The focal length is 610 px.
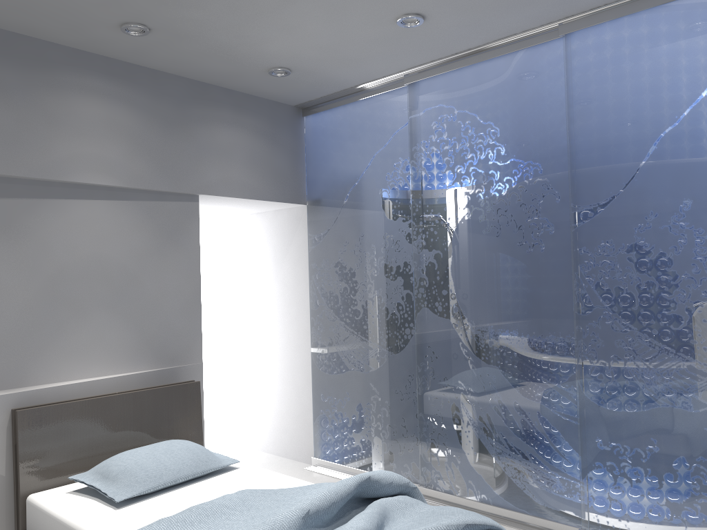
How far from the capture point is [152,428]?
11.4 feet

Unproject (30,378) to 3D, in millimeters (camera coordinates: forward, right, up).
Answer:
(3234, -1705, -600)

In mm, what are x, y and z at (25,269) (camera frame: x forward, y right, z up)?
(3238, -1732, -24)

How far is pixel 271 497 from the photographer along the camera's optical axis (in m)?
2.70

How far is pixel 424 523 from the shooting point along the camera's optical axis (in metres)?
2.30

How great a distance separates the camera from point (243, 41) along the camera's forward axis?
3.39 meters

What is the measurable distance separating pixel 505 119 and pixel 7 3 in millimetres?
2597

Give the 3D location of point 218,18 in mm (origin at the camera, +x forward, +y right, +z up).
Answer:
(3092, -682, 1243)

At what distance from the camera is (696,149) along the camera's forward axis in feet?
9.24

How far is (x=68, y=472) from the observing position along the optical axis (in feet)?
10.3

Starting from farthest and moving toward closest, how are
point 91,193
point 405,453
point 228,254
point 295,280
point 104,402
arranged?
1. point 228,254
2. point 295,280
3. point 405,453
4. point 91,193
5. point 104,402

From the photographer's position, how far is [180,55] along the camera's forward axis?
3570 mm

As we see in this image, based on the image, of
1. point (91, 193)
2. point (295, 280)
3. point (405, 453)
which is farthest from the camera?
point (295, 280)

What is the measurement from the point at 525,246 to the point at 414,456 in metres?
1.57

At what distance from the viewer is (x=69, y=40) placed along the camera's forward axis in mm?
3305

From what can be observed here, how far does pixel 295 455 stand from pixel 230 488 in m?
1.94

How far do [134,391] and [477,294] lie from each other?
80.4 inches

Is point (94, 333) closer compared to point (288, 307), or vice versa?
point (94, 333)

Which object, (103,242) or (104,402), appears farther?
(103,242)

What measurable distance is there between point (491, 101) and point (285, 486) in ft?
7.87

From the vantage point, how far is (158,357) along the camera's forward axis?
12.4ft

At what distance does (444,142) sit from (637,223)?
1.28m

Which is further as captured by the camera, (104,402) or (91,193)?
(91,193)
